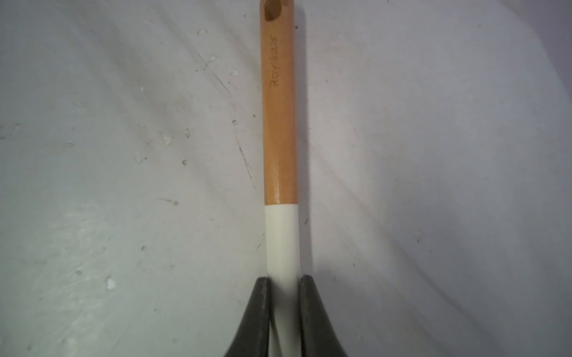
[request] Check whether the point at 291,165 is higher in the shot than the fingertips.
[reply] yes
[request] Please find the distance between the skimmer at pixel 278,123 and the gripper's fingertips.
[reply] 7.5 centimetres
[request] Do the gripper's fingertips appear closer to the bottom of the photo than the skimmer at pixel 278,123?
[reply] yes
